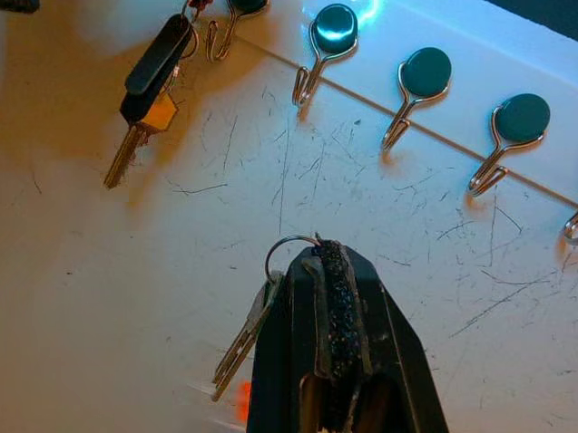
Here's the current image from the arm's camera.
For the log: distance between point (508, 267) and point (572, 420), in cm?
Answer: It comes to 7.2 cm.
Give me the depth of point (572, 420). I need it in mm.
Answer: Roughly 165 mm.
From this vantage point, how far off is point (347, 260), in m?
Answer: It's roughly 0.093 m from the lens.
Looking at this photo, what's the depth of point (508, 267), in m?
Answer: I'd estimate 0.171 m.
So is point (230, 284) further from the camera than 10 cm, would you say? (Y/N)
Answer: Y.
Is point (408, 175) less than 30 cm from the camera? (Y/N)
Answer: Y.
